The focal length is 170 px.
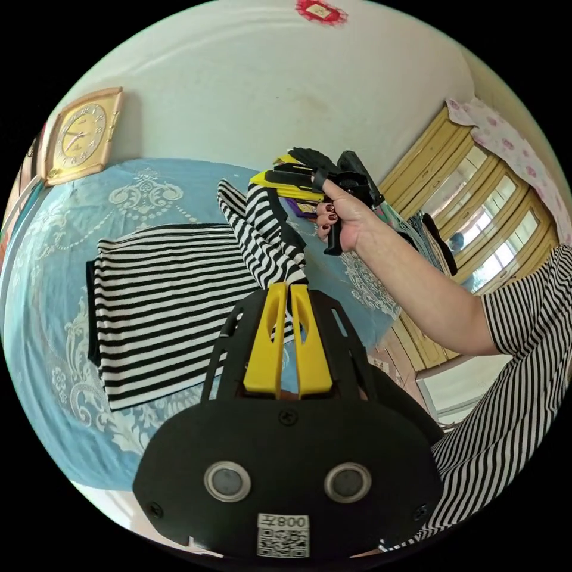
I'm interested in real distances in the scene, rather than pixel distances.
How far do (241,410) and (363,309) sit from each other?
634 millimetres

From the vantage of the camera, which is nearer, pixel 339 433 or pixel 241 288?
pixel 339 433

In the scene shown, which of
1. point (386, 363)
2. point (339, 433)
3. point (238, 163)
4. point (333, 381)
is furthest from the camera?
point (386, 363)

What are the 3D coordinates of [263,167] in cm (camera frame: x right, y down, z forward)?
(-16.0, -81.4, 93.1)

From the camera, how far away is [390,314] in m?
0.695

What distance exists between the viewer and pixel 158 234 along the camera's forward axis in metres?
0.350

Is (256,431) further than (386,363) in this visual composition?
No

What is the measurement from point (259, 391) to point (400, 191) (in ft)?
7.086

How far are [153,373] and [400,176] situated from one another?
2360mm

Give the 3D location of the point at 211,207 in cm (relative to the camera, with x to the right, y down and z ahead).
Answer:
(-27.4, -30.1, 52.5)

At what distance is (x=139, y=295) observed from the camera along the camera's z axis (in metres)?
0.261

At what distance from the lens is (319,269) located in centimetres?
61.5

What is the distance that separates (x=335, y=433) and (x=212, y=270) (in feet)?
1.349

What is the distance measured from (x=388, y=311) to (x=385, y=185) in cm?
169.2

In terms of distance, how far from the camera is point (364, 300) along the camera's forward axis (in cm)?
64.1

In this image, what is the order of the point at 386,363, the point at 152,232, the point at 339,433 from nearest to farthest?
the point at 339,433
the point at 152,232
the point at 386,363

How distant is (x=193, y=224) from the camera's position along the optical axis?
0.432 m

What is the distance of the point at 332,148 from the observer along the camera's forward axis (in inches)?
39.14

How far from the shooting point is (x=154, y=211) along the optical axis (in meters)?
0.391

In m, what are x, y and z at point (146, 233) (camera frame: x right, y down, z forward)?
(-0.369, -0.148, 0.330)

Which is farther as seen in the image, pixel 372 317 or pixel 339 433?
pixel 372 317

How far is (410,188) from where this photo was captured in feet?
4.299

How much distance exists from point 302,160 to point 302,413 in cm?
97.4
